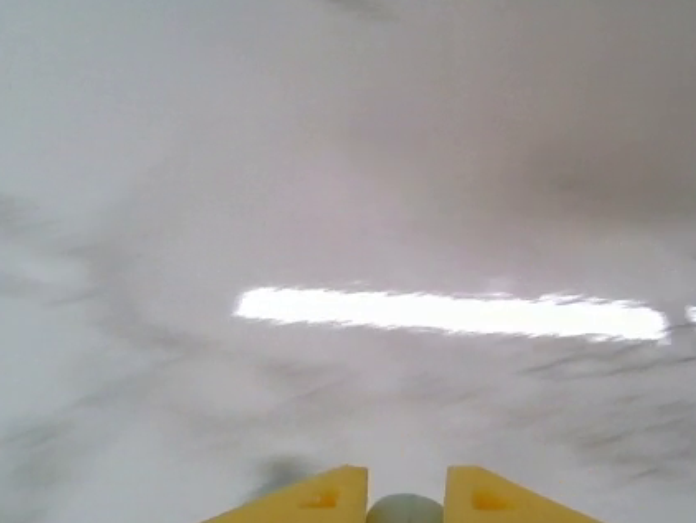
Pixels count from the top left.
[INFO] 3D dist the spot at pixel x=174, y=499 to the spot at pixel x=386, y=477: 7.3 cm.
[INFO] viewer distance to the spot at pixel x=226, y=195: 14.8 cm.
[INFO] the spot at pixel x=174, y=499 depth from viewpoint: 20.2 cm.
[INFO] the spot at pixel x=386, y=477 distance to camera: 16.7 cm.
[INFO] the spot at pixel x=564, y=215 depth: 12.2 cm.
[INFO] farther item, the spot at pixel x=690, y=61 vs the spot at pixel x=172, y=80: The spot at pixel x=172, y=80.
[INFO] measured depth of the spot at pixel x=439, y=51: 11.8 cm.
